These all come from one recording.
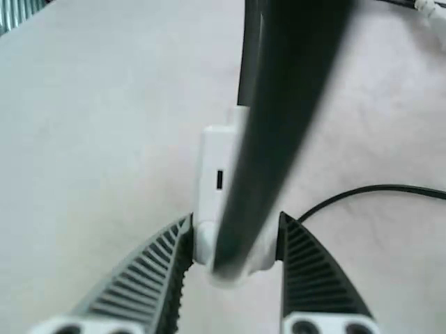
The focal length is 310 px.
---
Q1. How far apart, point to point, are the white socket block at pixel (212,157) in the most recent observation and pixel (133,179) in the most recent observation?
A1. 17.9cm.

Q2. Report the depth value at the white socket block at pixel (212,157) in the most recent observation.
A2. 11.6cm.

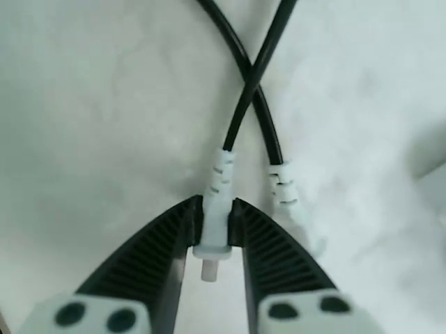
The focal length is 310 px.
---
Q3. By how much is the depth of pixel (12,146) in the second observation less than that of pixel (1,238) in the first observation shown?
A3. 20.7cm.

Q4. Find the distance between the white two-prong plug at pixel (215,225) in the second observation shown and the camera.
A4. 11.8cm.

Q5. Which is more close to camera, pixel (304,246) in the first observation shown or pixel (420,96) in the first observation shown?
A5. Pixel (304,246) in the first observation shown.

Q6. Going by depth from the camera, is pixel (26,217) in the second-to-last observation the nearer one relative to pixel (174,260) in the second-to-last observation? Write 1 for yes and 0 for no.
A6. 0

